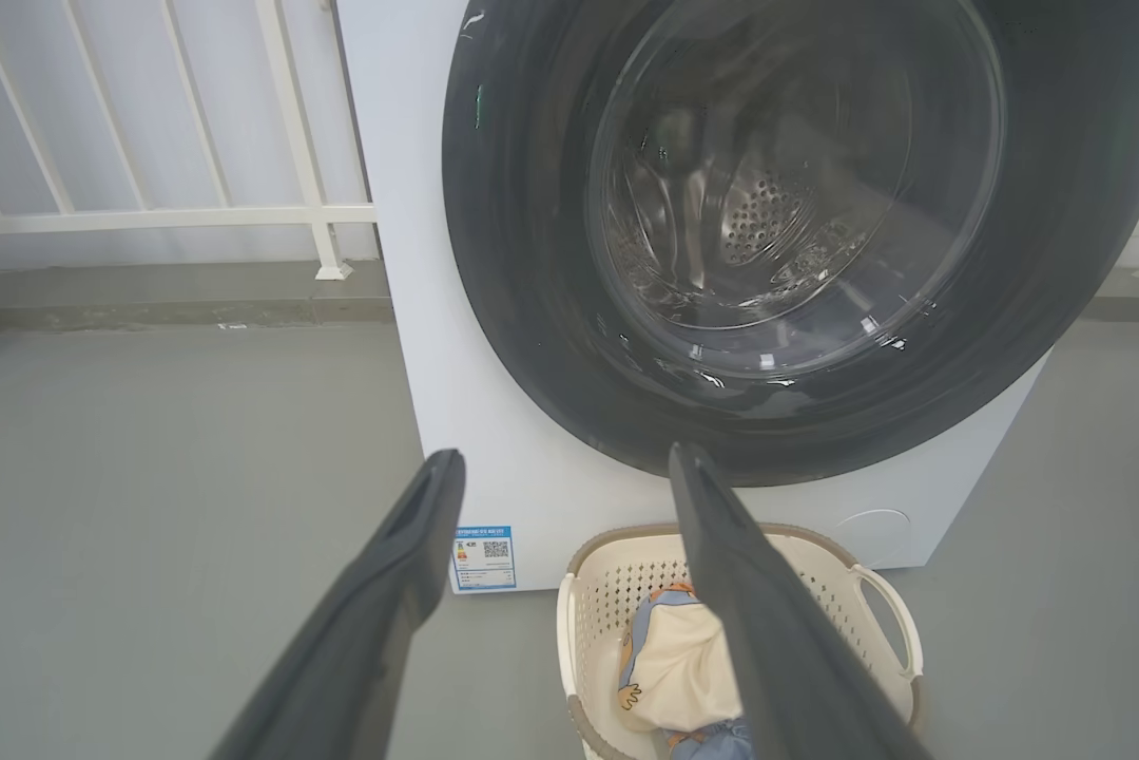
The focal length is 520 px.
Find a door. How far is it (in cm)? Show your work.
Position in the image: (520, 265)
Endpoints: (450, 243), (1125, 243)
Size in pixels = 1125 - 450 = 675 px
Actual size ≈ 45.7 cm
Depth = focal length * actual size / size in pixels = 520 * 45.7 / 675 = 35.2 cm
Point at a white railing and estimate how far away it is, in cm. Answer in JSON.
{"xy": [119, 217], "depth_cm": 92.1}
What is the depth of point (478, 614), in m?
0.566
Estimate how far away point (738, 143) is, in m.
0.400
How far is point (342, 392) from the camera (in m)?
0.919
